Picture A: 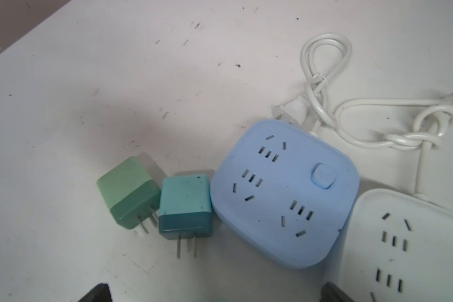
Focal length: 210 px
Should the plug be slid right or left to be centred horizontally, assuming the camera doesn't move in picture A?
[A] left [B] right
B
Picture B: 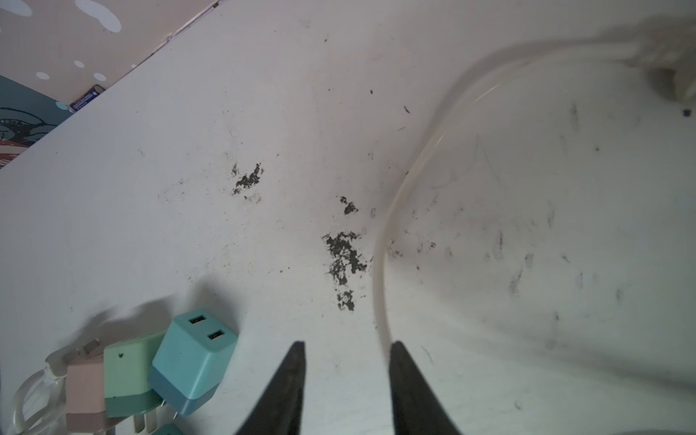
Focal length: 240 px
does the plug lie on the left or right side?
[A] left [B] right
A
